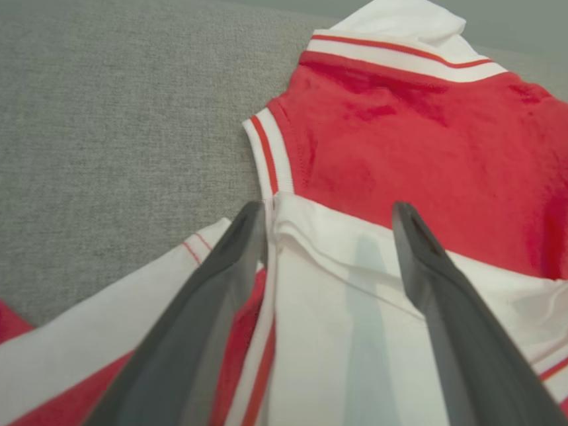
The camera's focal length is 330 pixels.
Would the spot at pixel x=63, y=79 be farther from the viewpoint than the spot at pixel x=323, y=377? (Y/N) Y
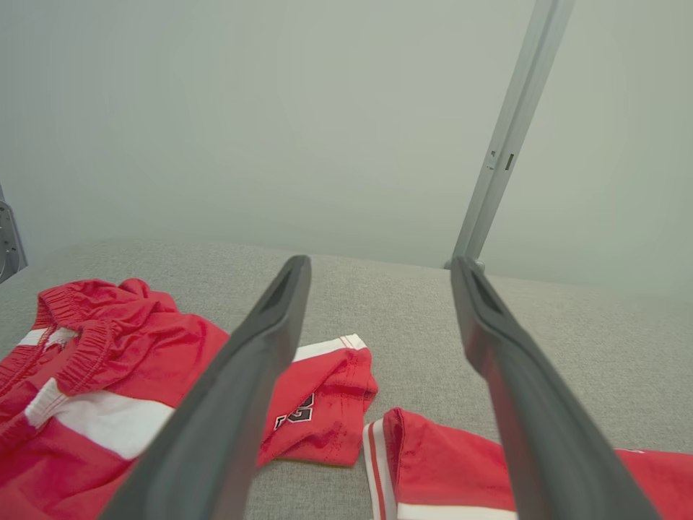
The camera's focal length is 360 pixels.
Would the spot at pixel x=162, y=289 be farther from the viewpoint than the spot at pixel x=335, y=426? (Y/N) Y
